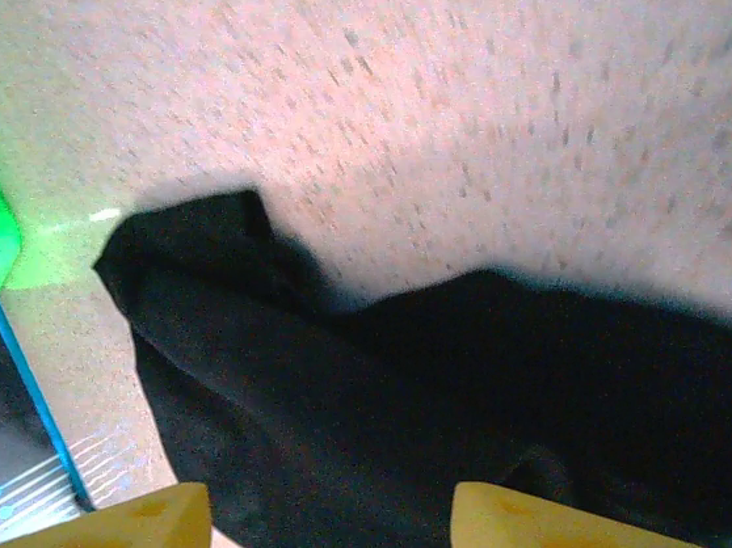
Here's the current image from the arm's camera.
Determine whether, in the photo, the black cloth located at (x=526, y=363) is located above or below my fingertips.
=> The black cloth located at (x=526, y=363) appears above the fingertips in the photo.
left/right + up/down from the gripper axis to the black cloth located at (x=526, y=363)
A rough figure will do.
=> Shift 7 cm right and 2 cm down.
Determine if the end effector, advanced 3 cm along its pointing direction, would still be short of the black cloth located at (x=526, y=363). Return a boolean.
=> True
